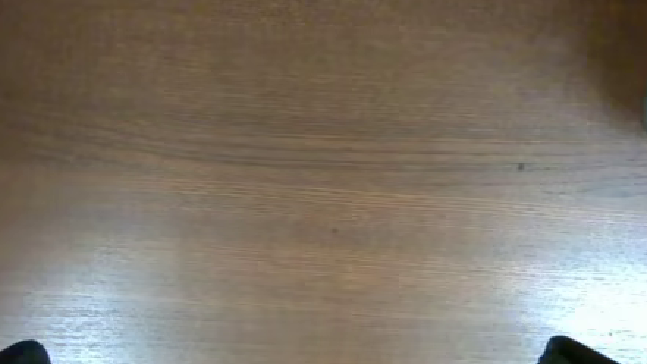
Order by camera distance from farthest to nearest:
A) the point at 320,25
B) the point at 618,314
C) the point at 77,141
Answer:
the point at 618,314 > the point at 77,141 > the point at 320,25

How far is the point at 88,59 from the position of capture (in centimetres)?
29.3

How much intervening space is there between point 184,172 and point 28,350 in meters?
0.237

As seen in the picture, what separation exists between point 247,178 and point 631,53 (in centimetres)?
24.8

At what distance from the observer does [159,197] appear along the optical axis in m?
0.319

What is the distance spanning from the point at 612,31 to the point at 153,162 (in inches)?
11.58

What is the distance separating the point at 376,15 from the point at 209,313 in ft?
0.770

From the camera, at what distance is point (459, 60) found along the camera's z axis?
0.293m

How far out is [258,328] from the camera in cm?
35.0

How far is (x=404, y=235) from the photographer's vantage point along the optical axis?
32.7 centimetres

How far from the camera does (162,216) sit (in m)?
0.323

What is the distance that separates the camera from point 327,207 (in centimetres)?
32.1

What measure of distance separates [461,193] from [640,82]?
12.4 centimetres

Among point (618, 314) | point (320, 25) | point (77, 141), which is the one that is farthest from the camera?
point (618, 314)

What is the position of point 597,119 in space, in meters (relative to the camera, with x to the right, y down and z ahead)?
(0.171, -0.039, 0.303)

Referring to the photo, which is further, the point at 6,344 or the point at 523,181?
the point at 6,344

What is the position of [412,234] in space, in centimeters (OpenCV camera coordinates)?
(6.1, 3.6, 32.7)

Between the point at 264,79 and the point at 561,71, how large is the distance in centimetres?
18.0

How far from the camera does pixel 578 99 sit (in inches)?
11.80

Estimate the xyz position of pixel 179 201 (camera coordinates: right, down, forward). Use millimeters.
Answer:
(-98, 14, 320)

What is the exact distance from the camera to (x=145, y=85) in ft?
0.976

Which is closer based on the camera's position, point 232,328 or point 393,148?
point 393,148

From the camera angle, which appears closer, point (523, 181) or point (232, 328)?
point (523, 181)
